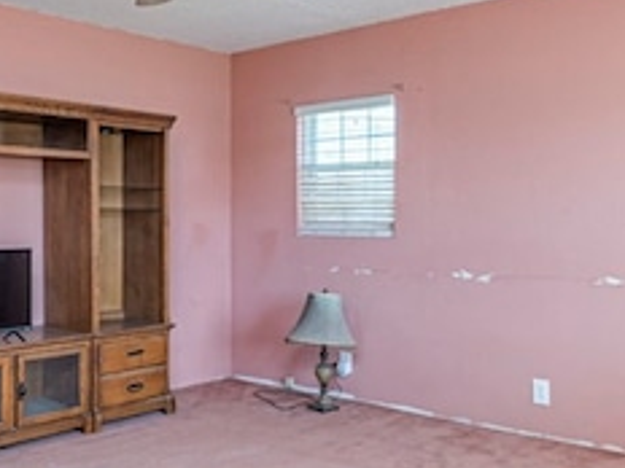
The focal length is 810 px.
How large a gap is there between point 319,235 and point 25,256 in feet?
6.52

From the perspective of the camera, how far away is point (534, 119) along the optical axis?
4.54m

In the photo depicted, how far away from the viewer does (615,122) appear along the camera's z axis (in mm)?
4256

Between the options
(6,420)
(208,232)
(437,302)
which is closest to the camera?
(6,420)

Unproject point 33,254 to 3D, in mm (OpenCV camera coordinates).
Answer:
(-1680, 122, 4737)

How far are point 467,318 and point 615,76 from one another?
1543mm

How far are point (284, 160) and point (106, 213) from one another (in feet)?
4.40

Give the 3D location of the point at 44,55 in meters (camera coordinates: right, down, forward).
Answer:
(-1.63, -1.08, 4.80)

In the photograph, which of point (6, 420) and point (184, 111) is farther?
point (184, 111)

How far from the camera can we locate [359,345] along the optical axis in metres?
5.25

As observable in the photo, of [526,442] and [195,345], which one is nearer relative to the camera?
[526,442]

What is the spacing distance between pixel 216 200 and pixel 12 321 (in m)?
2.00

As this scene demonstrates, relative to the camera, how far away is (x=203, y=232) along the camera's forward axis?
19.0 feet

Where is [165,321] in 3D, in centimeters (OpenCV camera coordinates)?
(-90, 53, 486)

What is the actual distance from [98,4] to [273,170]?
1.73 m

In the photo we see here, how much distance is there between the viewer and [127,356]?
463 cm

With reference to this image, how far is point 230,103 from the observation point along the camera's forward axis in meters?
6.01

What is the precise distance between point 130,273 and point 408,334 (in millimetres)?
1792

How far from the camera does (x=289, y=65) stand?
18.6ft

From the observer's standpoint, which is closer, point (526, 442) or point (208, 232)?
point (526, 442)

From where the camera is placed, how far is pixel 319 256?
548cm

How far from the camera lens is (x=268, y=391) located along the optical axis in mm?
5519

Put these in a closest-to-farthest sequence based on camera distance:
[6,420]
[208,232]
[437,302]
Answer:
[6,420], [437,302], [208,232]
